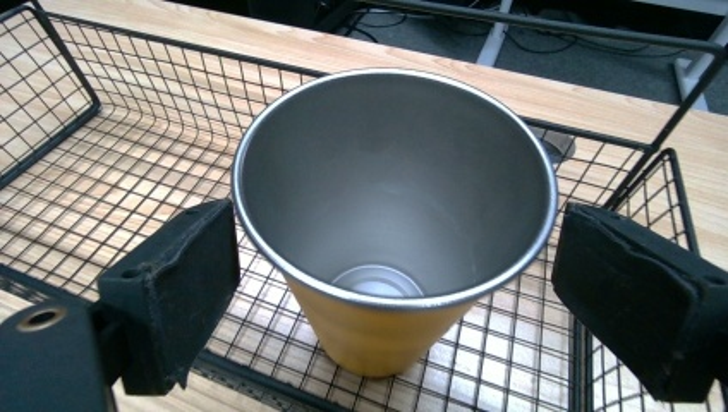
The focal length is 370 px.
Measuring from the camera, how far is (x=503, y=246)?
11.4cm

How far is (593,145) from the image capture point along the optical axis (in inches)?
10.78

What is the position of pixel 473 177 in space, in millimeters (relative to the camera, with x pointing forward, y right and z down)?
(134, 39, -10)

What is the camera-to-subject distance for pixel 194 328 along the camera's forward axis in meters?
0.069

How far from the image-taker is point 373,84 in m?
0.129

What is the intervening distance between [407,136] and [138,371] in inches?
4.35

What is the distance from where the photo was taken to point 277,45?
0.358 m

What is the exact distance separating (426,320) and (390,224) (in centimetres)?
8.6

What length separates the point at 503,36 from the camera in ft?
5.230

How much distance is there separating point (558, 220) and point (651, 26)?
77.21 inches

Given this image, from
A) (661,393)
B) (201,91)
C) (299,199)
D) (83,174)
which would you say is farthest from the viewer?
(201,91)

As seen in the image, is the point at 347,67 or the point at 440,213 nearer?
the point at 440,213

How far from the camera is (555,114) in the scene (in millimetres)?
297

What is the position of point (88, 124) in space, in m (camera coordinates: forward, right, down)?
(0.284, -0.211, -0.062)

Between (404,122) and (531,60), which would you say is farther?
(531,60)

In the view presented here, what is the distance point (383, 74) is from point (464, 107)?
0.029 meters

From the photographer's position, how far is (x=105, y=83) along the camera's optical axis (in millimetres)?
319

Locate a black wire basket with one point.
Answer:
(103, 198)
